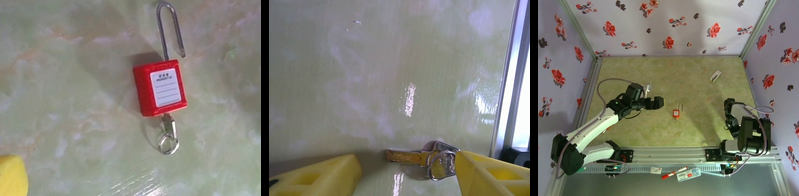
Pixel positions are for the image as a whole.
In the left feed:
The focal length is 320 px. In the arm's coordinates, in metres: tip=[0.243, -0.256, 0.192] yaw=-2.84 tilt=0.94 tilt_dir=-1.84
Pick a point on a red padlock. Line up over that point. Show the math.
Red padlock: at (159, 87)
Where the gripper would land: (39, 138)
Gap right in the image ≈ 0.089 m
Gap up in the image ≈ 0.044 m
Image right, in the arm's axes = (cos(yaw), sin(yaw)) = (cos(-2.84), sin(-2.84)) = (-0.955, -0.297)
Image up, in the arm's axes = (-sin(yaw), cos(yaw)) = (0.297, -0.955)
Move = gap right × image right + gap up × image up = 0.089 × (-0.955, -0.297) + 0.044 × (0.297, -0.955) = (-0.072, -0.068) m
New position = tip + move = (0.243, -0.256) + (-0.072, -0.068) = (0.171, -0.324) m
Length of the move = √((-0.072)² + (-0.068)²) = 0.099 m
Lined up already (within 0.02 m)? 0.099 ≥ 0.02, so no
